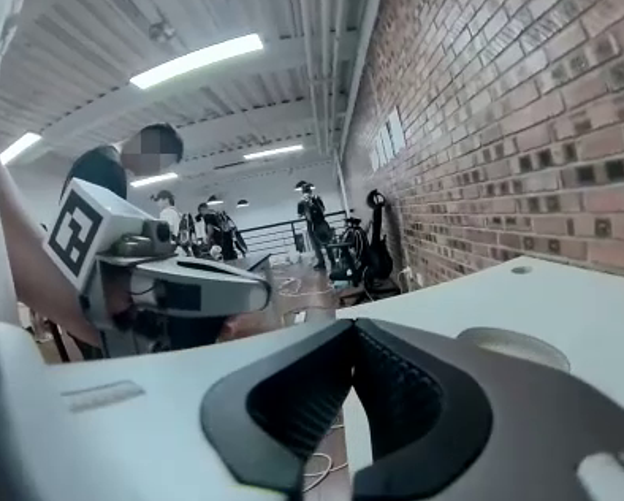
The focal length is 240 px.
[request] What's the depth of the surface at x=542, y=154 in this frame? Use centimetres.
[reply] Approx. 40 cm
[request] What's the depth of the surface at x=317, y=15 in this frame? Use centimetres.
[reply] Approx. 145 cm
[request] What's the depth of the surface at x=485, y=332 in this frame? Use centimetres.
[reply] Approx. 28 cm
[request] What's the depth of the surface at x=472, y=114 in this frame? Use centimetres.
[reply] Approx. 63 cm
